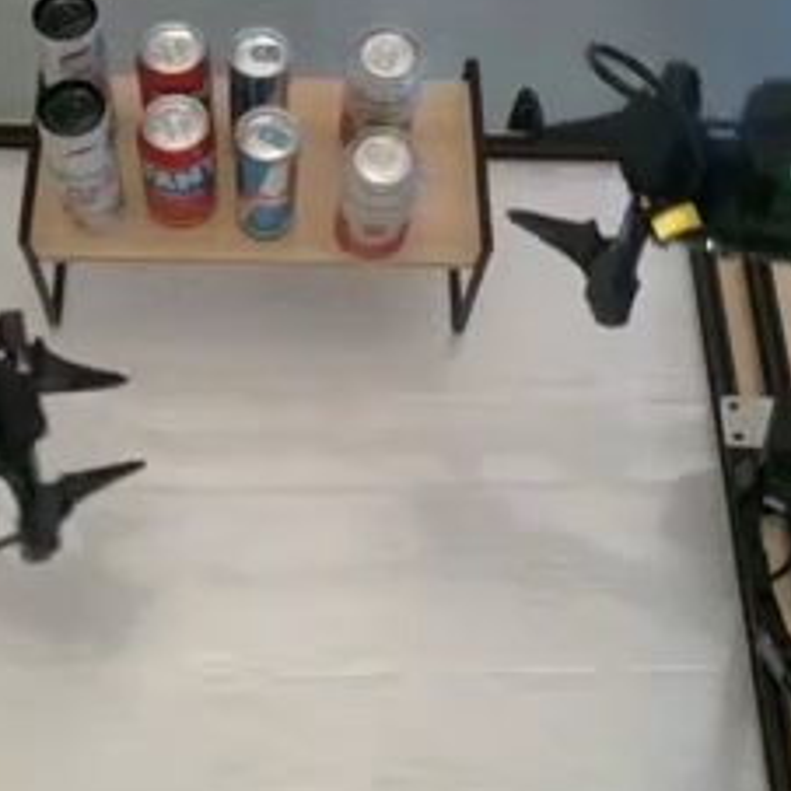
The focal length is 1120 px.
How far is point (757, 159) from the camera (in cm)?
63.8
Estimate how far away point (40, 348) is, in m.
0.827
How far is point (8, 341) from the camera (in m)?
0.814
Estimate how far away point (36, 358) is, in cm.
83.2
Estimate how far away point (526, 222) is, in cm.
77.5
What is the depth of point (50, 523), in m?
0.773
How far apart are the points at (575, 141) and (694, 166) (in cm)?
12.0
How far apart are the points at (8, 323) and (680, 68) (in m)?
0.500
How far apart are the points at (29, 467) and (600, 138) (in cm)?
47.0
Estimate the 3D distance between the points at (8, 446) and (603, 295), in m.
0.402
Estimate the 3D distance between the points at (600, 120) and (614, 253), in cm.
11.5
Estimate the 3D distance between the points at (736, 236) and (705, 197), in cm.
3.2
